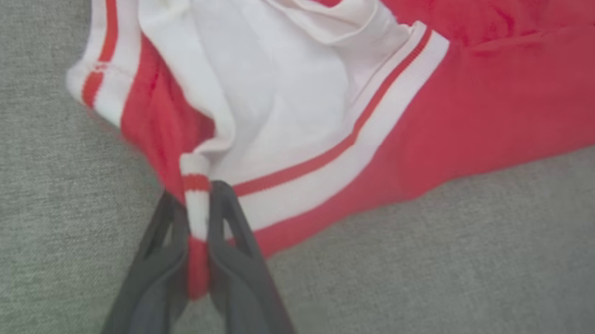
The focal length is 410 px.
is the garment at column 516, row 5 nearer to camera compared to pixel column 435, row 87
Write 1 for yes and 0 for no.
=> 0
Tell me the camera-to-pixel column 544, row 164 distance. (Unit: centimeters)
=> Roughly 20.7 centimeters
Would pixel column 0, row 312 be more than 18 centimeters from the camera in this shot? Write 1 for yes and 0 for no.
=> 0
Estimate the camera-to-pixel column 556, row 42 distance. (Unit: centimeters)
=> Roughly 22.9 centimeters
